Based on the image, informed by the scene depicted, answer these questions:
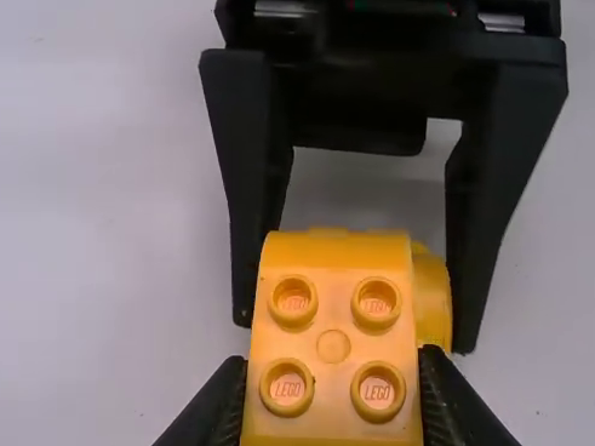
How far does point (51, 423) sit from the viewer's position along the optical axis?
0.154 meters

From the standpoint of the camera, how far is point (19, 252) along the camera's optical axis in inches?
7.67

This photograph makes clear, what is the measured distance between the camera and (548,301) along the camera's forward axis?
16.6 cm

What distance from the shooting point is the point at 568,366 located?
152 mm

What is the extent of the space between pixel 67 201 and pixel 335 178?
0.384ft

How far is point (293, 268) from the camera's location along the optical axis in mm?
101

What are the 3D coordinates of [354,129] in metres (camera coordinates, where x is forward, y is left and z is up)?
(0.175, -0.021, 0.035)

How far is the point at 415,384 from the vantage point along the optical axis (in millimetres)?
86

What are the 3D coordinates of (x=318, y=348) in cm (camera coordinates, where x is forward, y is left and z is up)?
(9.2, -0.4, -2.4)

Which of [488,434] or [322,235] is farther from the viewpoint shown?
[322,235]

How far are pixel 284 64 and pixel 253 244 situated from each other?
2.24 inches

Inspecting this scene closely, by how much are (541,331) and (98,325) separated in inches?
6.13

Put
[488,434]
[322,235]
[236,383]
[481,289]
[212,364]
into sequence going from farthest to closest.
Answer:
1. [212,364]
2. [481,289]
3. [322,235]
4. [236,383]
5. [488,434]

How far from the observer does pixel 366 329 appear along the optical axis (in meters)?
0.093

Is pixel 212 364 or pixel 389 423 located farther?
pixel 212 364

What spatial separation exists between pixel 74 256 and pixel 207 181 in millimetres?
61

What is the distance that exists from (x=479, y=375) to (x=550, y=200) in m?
0.085

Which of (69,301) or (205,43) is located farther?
(205,43)

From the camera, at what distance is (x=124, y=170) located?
0.219m

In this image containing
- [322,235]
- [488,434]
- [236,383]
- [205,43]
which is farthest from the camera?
[205,43]

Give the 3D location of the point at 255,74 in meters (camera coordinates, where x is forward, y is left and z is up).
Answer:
(0.134, 0.012, 0.042)

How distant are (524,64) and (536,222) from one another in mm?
83

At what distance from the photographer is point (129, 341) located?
16.9 cm
